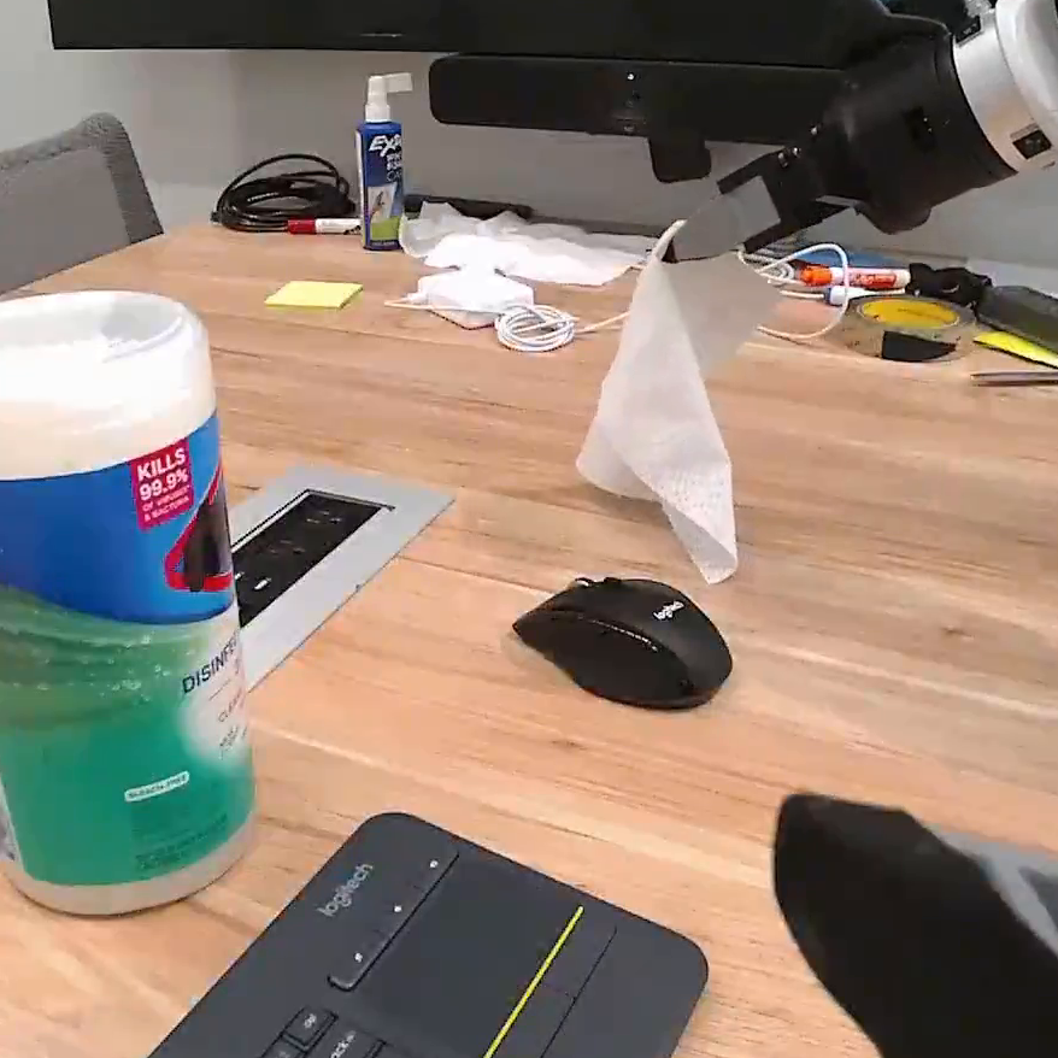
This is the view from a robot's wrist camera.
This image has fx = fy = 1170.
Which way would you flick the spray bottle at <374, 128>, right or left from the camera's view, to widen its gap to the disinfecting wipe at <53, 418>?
right

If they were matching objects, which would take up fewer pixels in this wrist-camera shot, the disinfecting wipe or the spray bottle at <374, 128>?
the spray bottle

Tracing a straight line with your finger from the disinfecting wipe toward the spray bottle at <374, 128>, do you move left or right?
right

